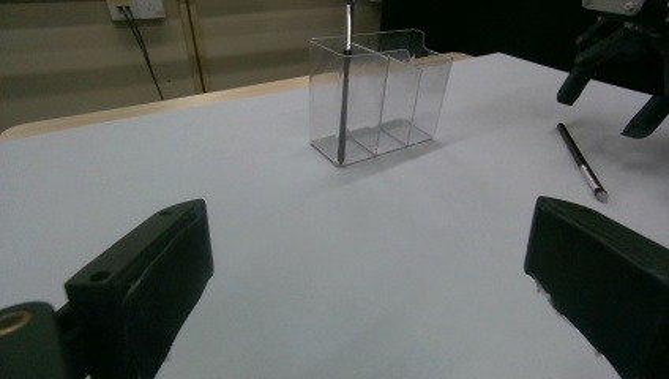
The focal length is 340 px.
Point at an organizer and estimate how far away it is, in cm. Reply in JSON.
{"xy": [392, 93], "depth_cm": 29.9}
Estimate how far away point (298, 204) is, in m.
0.272
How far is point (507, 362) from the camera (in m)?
0.175
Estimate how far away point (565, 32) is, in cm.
100.1
